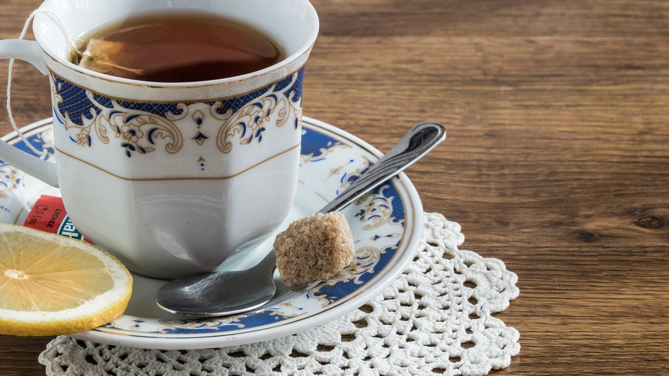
At what distance from the camera does the brown sugar cube appear? Reply in plain English. -> 326 millimetres.
Report the depth value at the tea bag in cup at (103, 57). Reply in plain English. -> Roughly 335 millimetres.
At what distance from the camera does the white crocheted doily appear? Reply in plain English. -> The camera is 333 millimetres from the white crocheted doily.
I want to know how far the tea bag string at (9, 93) is from the brown sugar cube at (314, 248). Reply in plain English. -> 108 millimetres or so.
What is the true 3D distance from the white crocheted doily at (360, 337) to the spot at (163, 125)? Reply in plain English. -> Just about 89 millimetres.
If you measured from the camera, would the spot at (651, 306) or the spot at (163, 125) be closer? Reply in plain English. -> The spot at (163, 125).
